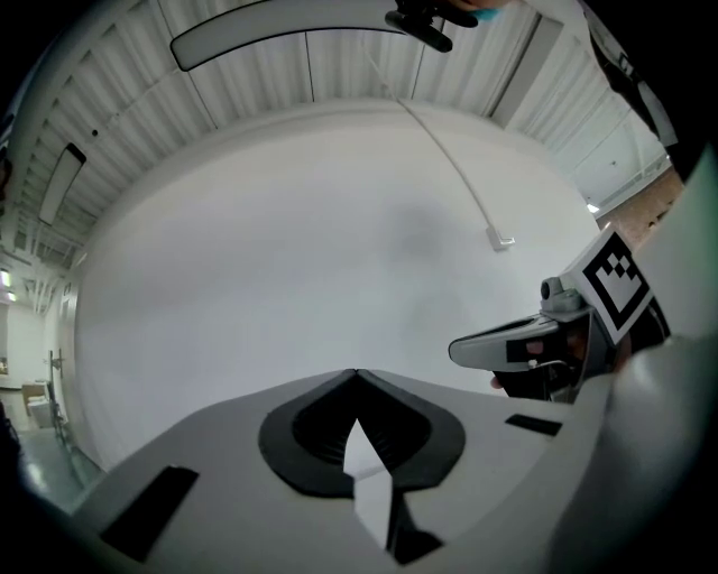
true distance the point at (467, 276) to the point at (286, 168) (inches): 29
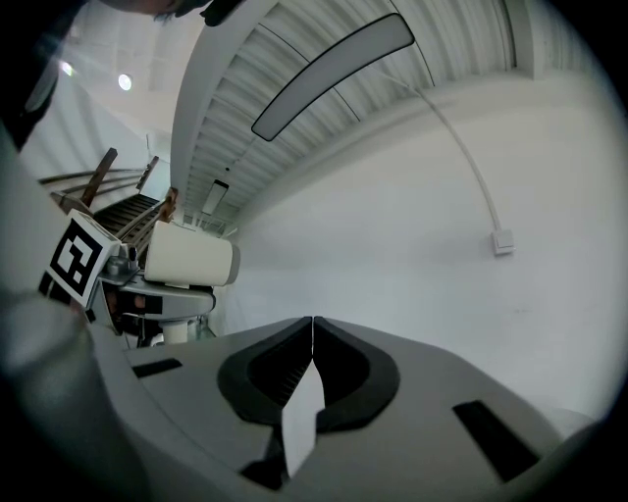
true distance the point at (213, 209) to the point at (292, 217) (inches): 73
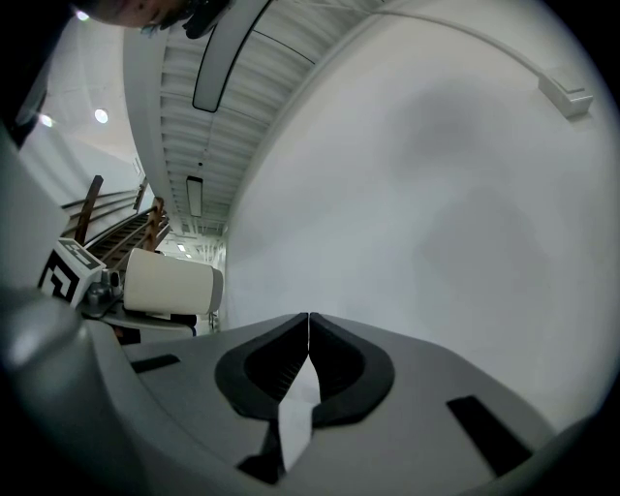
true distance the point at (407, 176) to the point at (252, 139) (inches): 65
